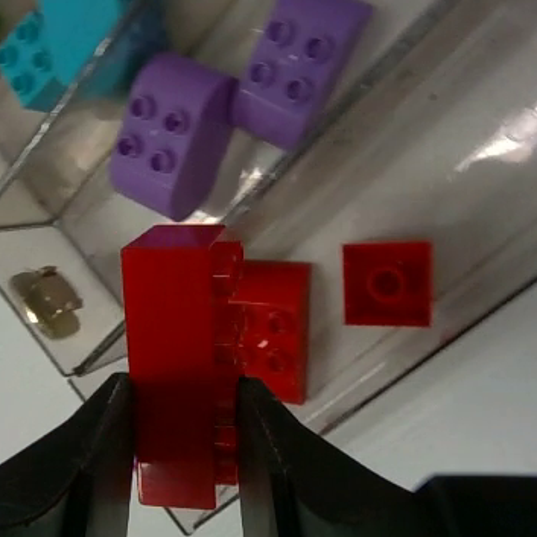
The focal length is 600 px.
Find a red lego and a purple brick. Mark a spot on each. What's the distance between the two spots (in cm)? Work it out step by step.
Red lego: at (388, 276), depth ≈ 22.3 cm
Purple brick: at (317, 22), depth ≈ 21.9 cm
Offset across the image ≈ 9.7 cm
Depth offset = 22.3 - 21.9 = 0.4 cm
Total distance = √(offset across the image² + depth offset²) = √(9.7² + 0.4²) = 9.7 cm
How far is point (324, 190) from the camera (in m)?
0.249
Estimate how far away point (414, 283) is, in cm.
21.9
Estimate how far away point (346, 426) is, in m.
0.264
